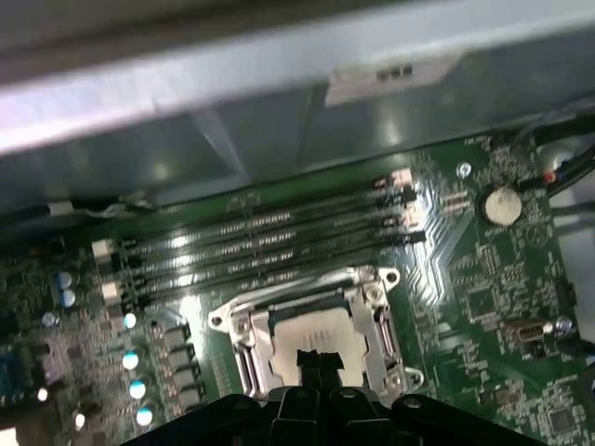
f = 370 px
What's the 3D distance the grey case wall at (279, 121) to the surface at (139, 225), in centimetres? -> 12.5 centimeters
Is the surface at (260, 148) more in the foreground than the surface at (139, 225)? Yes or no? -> yes
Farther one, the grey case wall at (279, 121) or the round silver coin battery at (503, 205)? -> the round silver coin battery
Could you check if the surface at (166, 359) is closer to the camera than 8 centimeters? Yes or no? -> no
